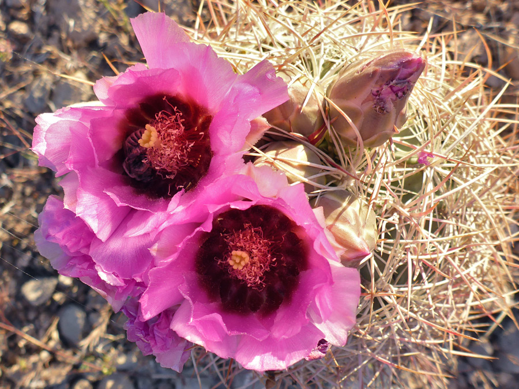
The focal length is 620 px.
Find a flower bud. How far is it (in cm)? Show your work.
Position in the image: (374, 96)
Endpoints: (339, 135), (412, 53)
Size in the image = √((412 − 339)² + (135 − 53)²) = 110 px
Actual size ≈ 3.2 cm
Distance = focal length × actual size ÷ size in the image = 620 × 3.2 ÷ 110 = 18.0 cm
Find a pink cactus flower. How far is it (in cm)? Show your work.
Position in the image: (147, 148)
Endpoints: (55, 261), (221, 59)
Size in the image = √((221 − 55)² + (261 − 59)²) = 261 px
Actual size ≈ 7.6 cm
Distance = focal length × actual size ÷ size in the image = 620 × 7.6 ÷ 261 = 18.1 cm
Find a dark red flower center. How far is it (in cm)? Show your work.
Position in the image: (251, 259)
Endpoints: (207, 293), (299, 226)
Size in the image = √((299 − 207)² + (293 − 226)²) = 114 px
Actual size ≈ 3.5 cm
Distance = focal length × actual size ÷ size in the image = 620 × 3.5 ÷ 114 = 19.0 cm
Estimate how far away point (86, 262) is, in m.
0.19
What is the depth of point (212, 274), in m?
0.19
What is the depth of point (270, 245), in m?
0.19
